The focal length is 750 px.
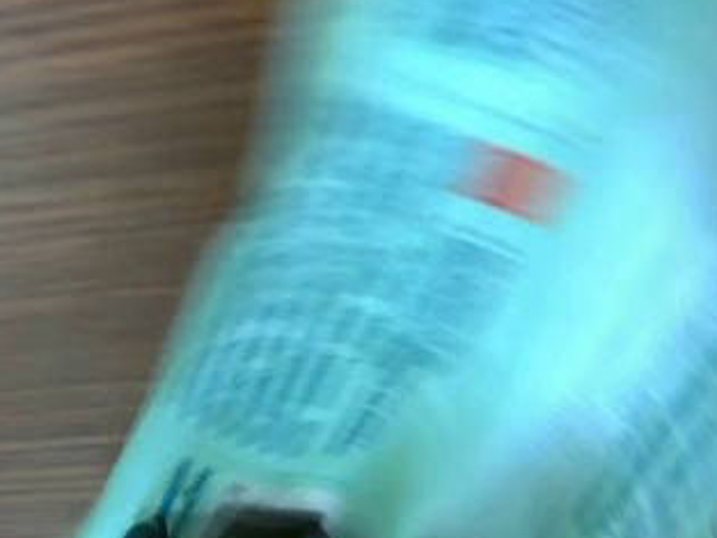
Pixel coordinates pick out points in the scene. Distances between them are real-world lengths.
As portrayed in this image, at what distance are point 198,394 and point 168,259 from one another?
0.068ft

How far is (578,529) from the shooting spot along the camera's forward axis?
0.378 feet

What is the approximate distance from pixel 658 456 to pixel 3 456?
99mm

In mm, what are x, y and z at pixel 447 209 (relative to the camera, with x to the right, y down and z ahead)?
(11, -8, 104)

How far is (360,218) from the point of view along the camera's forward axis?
103 millimetres

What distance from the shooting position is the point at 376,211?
0.339 feet

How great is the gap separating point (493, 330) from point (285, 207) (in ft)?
0.110

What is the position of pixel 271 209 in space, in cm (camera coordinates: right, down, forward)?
(-1.2, -0.8, 10.3)

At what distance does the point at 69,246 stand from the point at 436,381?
2.23 inches

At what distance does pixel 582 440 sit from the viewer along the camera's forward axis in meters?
0.112

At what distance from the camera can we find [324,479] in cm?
11.0

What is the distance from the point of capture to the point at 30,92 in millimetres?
99

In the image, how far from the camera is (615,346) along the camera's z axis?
10.9 centimetres

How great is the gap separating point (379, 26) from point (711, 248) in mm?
52

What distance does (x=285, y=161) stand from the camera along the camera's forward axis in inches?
4.00

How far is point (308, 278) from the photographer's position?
105 mm

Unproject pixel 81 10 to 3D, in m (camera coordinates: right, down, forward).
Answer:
(-0.038, -0.035, 0.097)

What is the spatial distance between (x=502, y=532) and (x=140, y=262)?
0.067 m
